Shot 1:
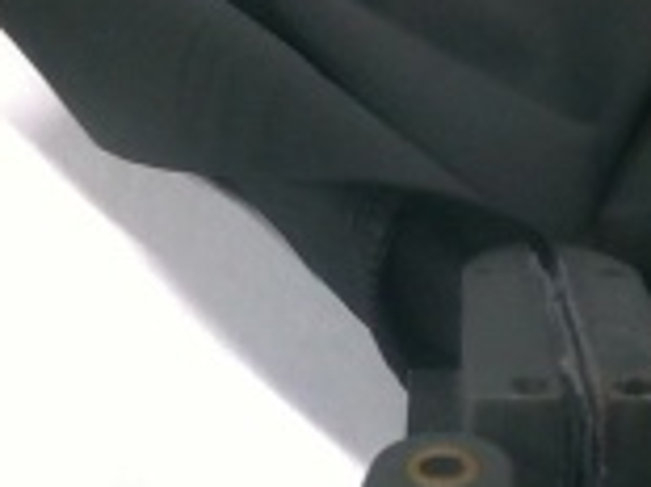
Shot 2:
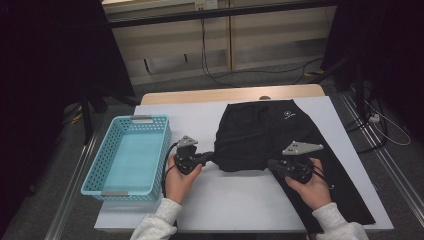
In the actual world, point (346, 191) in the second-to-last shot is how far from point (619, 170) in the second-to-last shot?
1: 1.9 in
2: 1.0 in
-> 1
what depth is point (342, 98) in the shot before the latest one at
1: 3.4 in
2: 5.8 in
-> 2
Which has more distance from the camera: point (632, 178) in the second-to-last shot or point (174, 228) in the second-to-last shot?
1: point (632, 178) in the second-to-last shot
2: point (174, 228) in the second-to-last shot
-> 2
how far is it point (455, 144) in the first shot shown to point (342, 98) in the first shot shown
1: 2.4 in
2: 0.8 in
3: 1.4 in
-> 2
